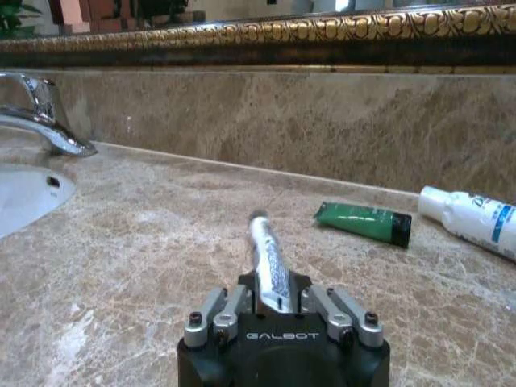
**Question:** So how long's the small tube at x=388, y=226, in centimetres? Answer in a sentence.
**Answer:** Based on the photo, the length of the small tube at x=388, y=226 is estimated at 9.6 cm.

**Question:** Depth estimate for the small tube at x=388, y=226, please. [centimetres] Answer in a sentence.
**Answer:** The camera sees the small tube at x=388, y=226 at a depth of 27.1 cm.

